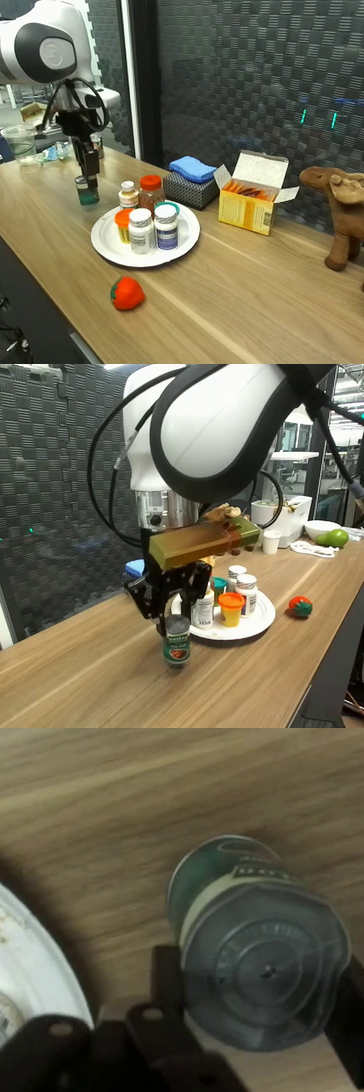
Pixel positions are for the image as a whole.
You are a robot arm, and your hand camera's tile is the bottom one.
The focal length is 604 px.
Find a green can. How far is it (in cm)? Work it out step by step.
Location: (262, 949)
Endpoints: (179, 957), (343, 925)
Apparent span = sqrt((343 - 179)^2 + (957 - 925)^2) = 167 px
Real span ≈ 4.1 cm
Depth = focal length * real span / apparent span = 604 * 4.1 / 167 = 14.8 cm
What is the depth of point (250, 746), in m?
0.21
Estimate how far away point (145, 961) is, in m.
0.24
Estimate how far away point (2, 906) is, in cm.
21.4
